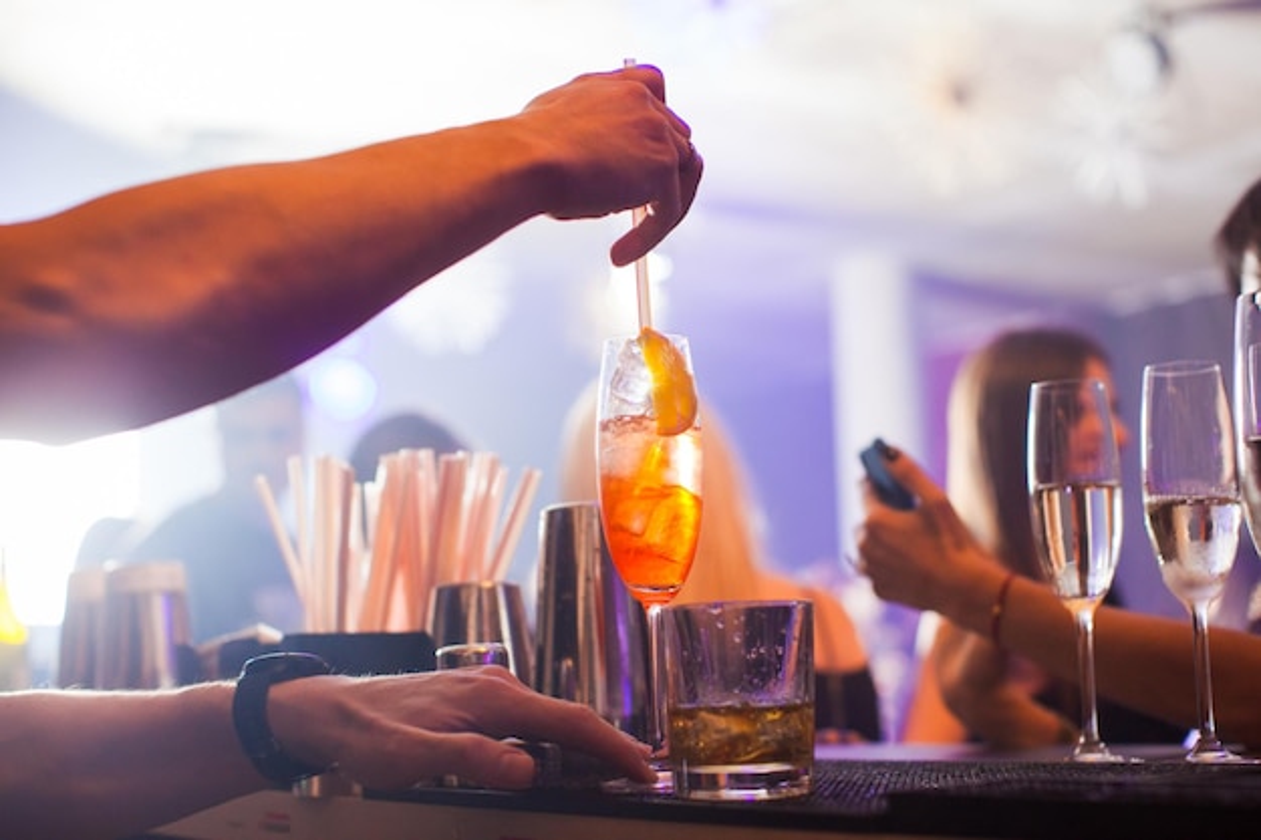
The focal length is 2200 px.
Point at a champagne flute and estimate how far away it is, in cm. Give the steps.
Pixel: (645, 498)
Edge pixels: (637, 337), (669, 788)
Size in pixels = sqrt((669 - 637)**2 + (788 - 337)**2) = 452 px
Real size ~ 22.6 cm
Depth = focal length * real size / size in pixels = 2200 * 22.6 / 452 = 110.0 cm
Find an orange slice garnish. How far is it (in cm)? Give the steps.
Pixel: (669, 383)
Edge pixels: (649, 327), (681, 432)
Size in pixels = sqrt((681 - 649)**2 + (432 - 327)**2) = 110 px
Real size ~ 5.5 cm
Depth = focal length * real size / size in pixels = 2200 * 5.5 / 110 = 110.0 cm
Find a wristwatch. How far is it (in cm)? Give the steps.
Pixel: (258, 712)
Edge pixels: (268, 778), (272, 653)
Size in pixels = sqrt((272 - 268)**2 + (778 - 653)**2) = 125 px
Real size ~ 5.7 cm
Depth = focal length * real size / size in pixels = 2200 * 5.7 / 125 = 100.3 cm
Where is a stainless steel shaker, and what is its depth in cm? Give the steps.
Pixel: (589, 621)
Edge pixels: (558, 504), (619, 728)
Size in pixels = sqrt((619 - 558)**2 + (728 - 504)**2) = 232 px
Real size ~ 12.3 cm
Depth = focal length * real size / size in pixels = 2200 * 12.3 / 232 = 116.6 cm
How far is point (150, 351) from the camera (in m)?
0.834
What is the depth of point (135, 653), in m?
1.415
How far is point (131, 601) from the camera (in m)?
1.424
